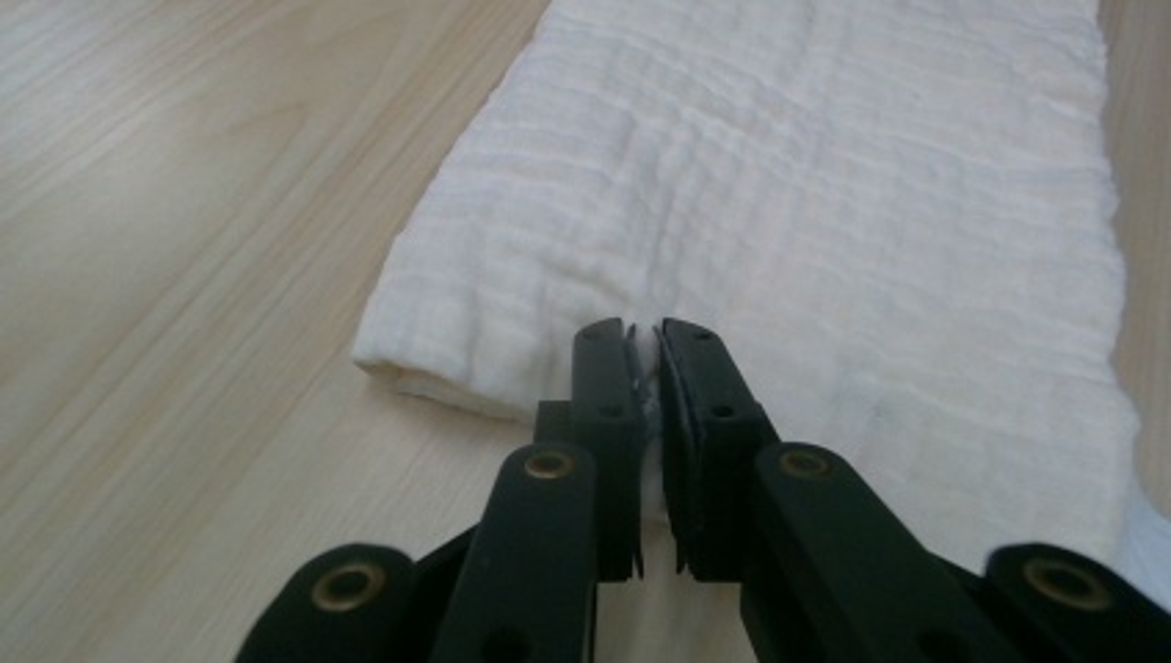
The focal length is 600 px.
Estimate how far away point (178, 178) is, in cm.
13.0
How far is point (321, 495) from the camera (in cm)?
10.2
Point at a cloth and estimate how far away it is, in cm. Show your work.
Location: (799, 172)
Edge pixels: (379, 284), (1122, 284)
Size in the image = 1122 - 379 = 743 px
Physical size ≈ 16.6 cm
Depth = focal length * physical size / size in the image = 600 * 16.6 / 743 = 13.4 cm
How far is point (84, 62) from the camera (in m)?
0.143
